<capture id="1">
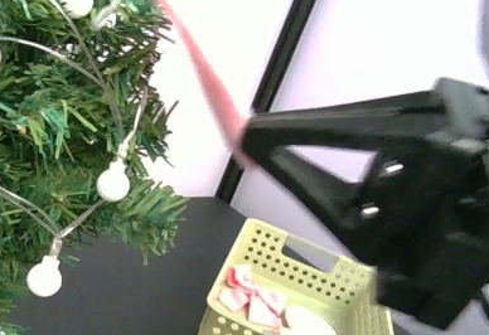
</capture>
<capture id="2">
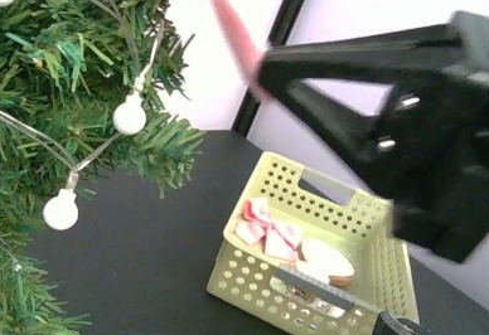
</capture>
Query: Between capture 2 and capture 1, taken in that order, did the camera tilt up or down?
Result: up
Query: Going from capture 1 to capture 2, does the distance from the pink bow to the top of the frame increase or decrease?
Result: decrease
